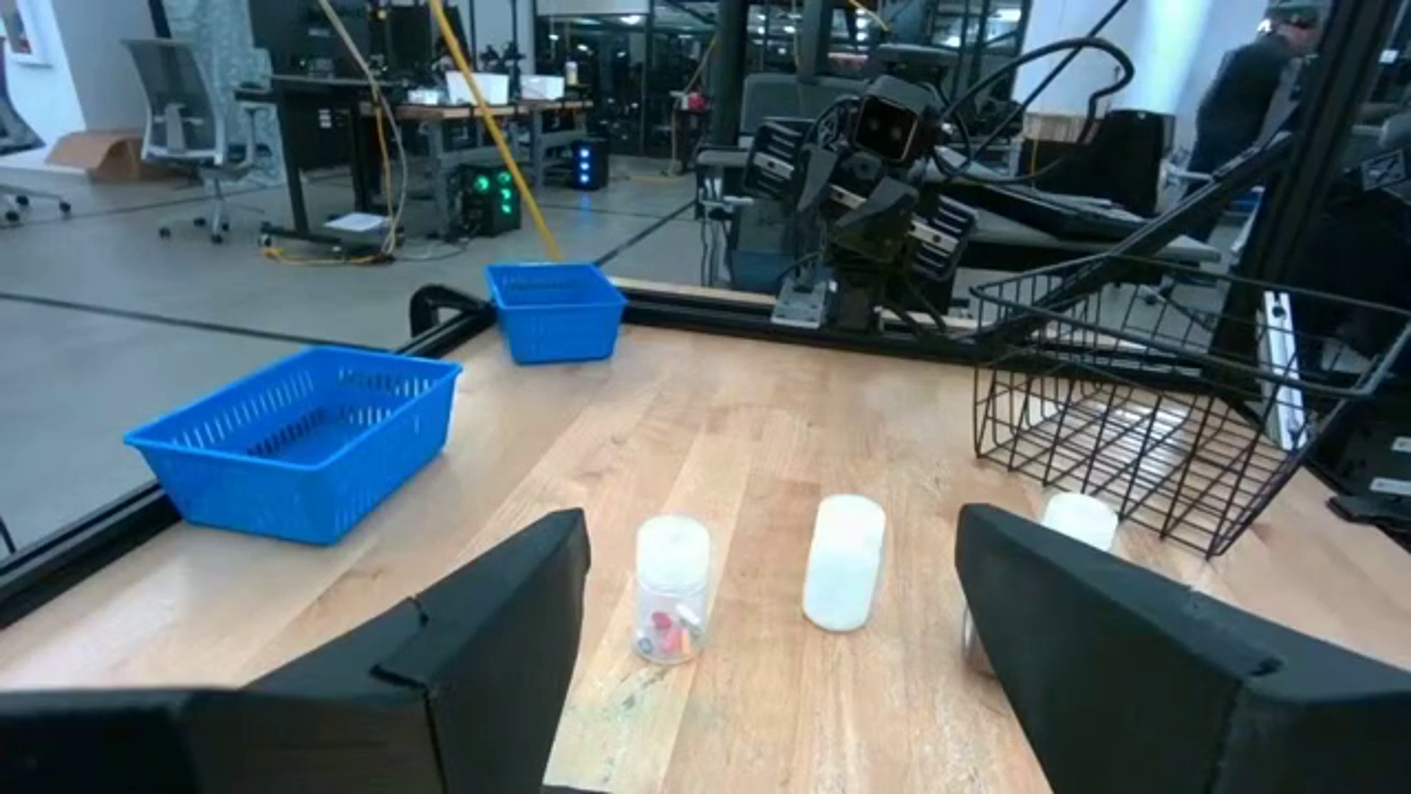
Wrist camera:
Would a ruler show the small white vial at (849, 528) as wider than 2 in?
A. No B. Yes
-> A.
Estimate the actual length of the small white vial at (849, 528).
A. 1.3 in B. 5.2 in C. 2.6 in
-> C.
What's the range from the camera to the small white vial at (849, 528)?
A. 7.6 in B. 4.5 in C. 12.9 in D. 21.9 in
-> C.
